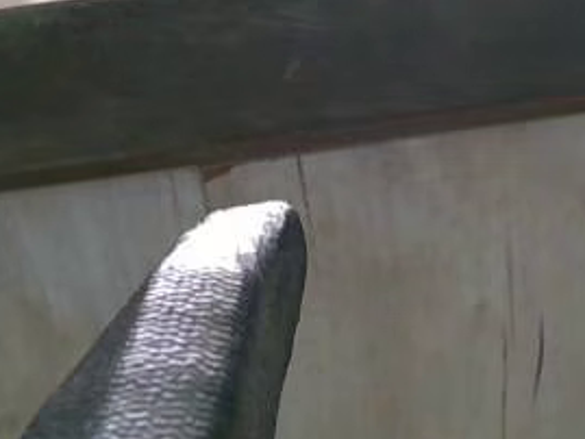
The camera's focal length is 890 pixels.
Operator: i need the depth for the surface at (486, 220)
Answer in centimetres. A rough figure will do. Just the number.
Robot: 47
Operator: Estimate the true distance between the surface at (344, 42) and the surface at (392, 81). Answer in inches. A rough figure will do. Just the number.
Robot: 1
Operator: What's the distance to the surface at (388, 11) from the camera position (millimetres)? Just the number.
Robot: 383
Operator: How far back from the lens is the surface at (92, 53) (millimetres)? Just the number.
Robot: 387
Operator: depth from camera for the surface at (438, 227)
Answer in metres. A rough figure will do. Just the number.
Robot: 0.47
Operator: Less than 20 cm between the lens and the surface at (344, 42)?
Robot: no
